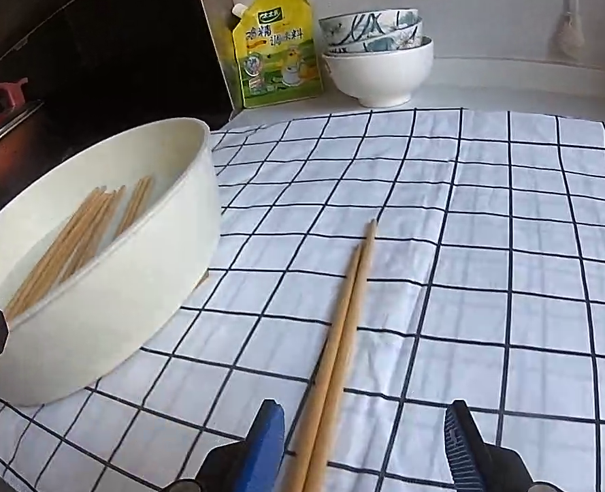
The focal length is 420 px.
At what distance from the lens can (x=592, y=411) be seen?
14.4cm

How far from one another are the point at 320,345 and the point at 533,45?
0.49 m

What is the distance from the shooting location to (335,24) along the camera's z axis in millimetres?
422

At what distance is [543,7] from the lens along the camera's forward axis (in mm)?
413

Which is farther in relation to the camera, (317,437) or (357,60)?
(357,60)

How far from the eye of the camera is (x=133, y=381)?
23.2 centimetres

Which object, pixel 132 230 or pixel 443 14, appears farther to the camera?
pixel 443 14

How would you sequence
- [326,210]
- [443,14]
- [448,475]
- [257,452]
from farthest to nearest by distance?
[443,14]
[326,210]
[448,475]
[257,452]

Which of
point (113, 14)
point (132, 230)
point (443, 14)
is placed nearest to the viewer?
point (132, 230)

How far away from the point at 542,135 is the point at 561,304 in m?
0.21

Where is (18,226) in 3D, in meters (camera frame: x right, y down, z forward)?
(-0.311, -0.035, 0.381)

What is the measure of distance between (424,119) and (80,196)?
371mm

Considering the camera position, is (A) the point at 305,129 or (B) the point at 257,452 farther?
(A) the point at 305,129

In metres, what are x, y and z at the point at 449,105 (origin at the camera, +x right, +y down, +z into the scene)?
(0.168, -0.173, 0.462)

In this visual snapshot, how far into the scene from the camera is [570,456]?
0.13 m

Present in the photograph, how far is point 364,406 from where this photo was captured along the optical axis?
7.20 inches

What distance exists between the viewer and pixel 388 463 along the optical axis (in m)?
0.16

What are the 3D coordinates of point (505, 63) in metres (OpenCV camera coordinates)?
(0.257, -0.256, 0.476)

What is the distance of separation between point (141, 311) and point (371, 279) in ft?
0.46

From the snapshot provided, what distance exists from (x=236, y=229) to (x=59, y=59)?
61.4 cm

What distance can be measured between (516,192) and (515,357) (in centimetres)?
15.7

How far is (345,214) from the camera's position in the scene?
1.023ft

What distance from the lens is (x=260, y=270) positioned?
28.3cm
